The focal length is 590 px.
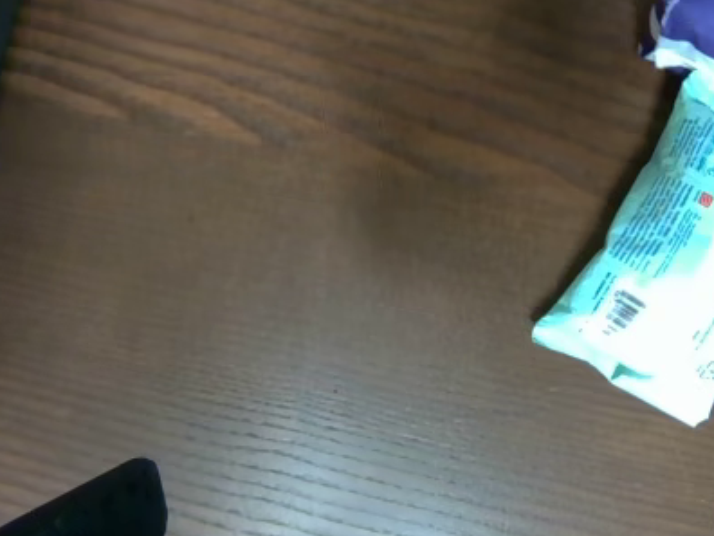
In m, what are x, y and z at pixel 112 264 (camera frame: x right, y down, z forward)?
(-0.105, -0.001, 0.273)

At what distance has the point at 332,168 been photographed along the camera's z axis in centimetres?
26.6

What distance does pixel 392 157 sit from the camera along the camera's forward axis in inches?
10.36

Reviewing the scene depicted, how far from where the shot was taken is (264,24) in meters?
0.270

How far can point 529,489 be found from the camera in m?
0.252

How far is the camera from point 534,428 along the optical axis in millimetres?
253

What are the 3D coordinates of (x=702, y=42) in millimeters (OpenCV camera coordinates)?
(139, -92, 221)

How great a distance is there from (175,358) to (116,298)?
37mm

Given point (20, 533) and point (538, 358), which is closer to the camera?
point (20, 533)

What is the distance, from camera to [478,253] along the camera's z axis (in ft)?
0.847

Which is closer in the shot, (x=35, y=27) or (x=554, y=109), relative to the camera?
(x=554, y=109)

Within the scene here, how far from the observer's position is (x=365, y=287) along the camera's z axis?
0.861 ft

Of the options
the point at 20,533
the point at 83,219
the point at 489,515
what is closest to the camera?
the point at 20,533

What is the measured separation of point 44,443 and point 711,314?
0.951ft

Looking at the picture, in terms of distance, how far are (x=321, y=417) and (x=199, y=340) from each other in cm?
6.4

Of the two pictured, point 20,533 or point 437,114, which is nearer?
point 20,533

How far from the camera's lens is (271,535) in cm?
26.3

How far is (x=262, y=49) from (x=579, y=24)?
0.143 m

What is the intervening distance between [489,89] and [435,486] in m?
0.180

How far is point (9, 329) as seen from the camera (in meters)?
0.276

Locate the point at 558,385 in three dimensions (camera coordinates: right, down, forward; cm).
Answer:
(9.0, 5.3, 25.3)

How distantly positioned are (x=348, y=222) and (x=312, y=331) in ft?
0.166

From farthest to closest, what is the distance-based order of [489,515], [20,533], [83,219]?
[83,219] → [489,515] → [20,533]
